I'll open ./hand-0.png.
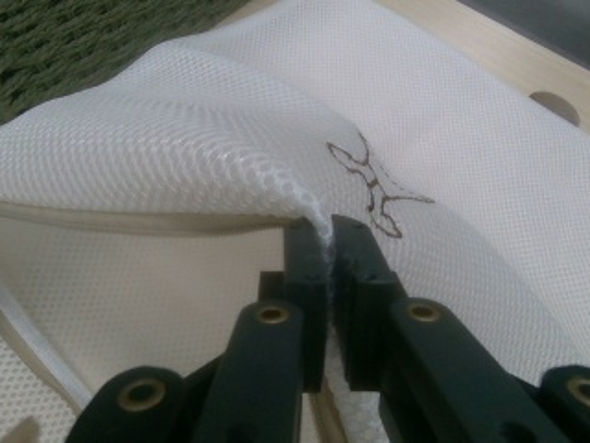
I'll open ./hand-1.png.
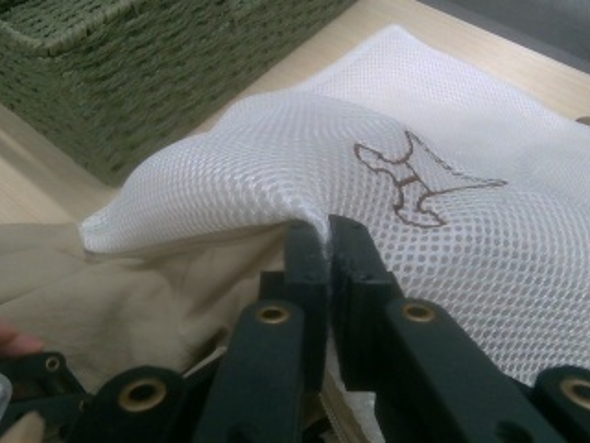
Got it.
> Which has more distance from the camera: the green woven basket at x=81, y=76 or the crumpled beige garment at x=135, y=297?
The green woven basket.
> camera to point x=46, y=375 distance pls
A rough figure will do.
6 inches.
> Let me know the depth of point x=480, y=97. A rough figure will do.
15 inches.
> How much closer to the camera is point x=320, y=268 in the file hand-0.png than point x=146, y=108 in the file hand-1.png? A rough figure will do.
8 inches.
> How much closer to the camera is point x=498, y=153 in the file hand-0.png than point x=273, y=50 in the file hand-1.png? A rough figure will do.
2 inches.
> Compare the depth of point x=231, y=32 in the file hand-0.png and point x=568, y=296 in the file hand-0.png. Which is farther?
Point x=231, y=32 in the file hand-0.png.
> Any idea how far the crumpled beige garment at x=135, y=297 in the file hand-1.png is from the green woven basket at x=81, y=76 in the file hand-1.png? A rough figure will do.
5 inches.
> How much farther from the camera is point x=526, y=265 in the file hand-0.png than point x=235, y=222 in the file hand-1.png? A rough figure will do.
6 inches.
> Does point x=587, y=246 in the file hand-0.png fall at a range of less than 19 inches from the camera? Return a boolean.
True
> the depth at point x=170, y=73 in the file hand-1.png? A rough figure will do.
11 inches.
